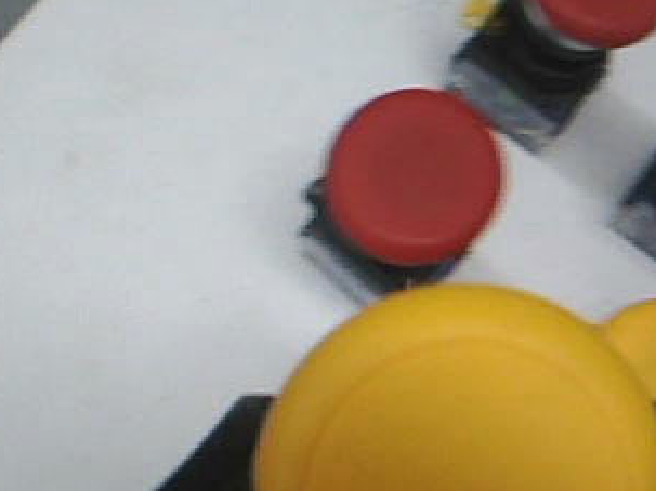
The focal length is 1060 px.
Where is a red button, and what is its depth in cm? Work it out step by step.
Pixel: (414, 176)
Edges: (360, 248), (466, 106)
Span in the image = √((466 - 360)² + (248 - 106)²) = 177 px
Actual span ≈ 3.8 cm
Depth = focal length × actual span / span in the image = 1060 × 3.8 / 177 = 22.8 cm
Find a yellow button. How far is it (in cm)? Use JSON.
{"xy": [462, 472], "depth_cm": 9.9}
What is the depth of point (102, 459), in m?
0.266
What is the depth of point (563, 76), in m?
0.268
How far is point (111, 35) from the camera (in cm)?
29.6
